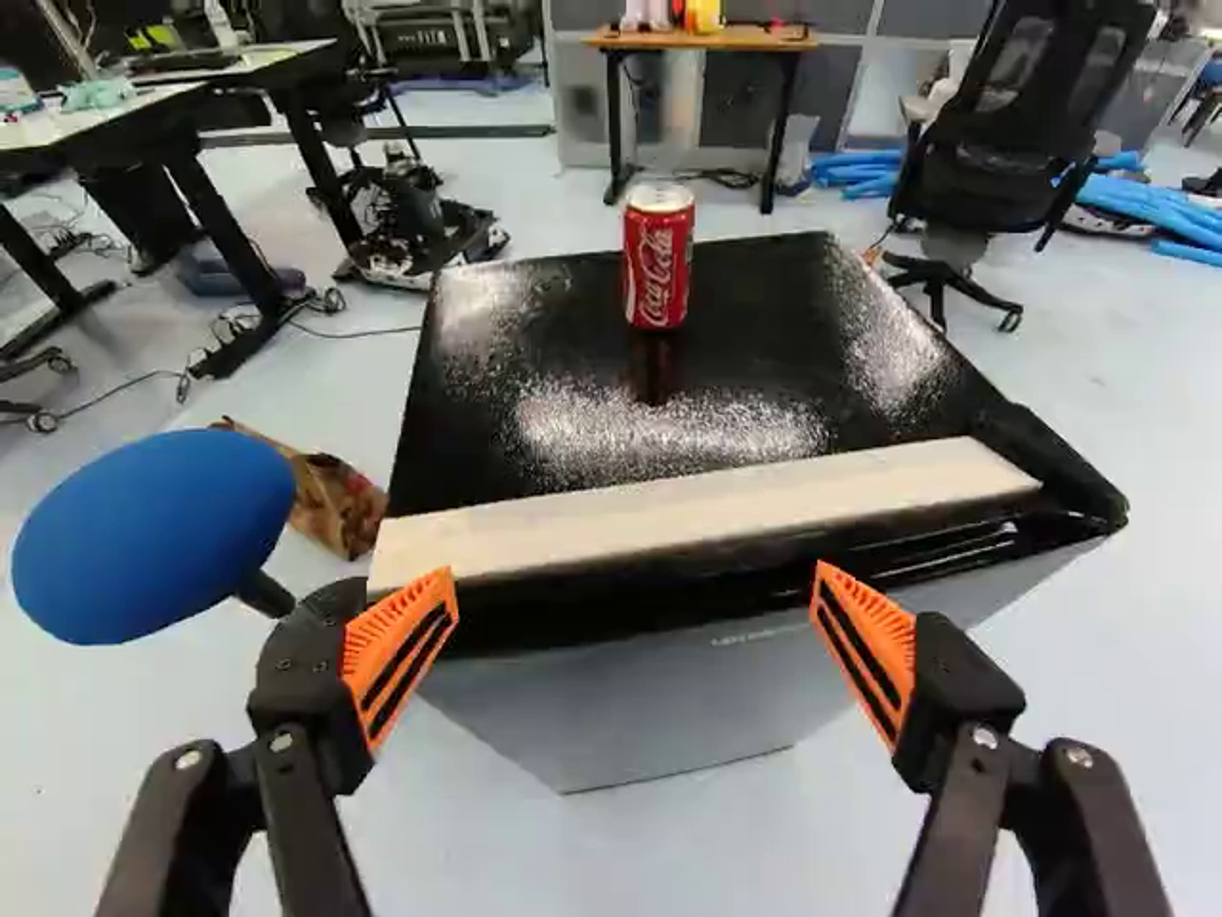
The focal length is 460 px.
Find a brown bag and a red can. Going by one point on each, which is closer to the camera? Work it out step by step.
Brown bag: at (337, 505), depth ≈ 102.4 cm
Red can: at (659, 214), depth ≈ 34.3 cm
Comparison: 34.3 < 102.4
Closer to the camera: red can
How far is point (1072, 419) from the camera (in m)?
1.459
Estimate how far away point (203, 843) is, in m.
0.094
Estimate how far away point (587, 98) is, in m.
2.660
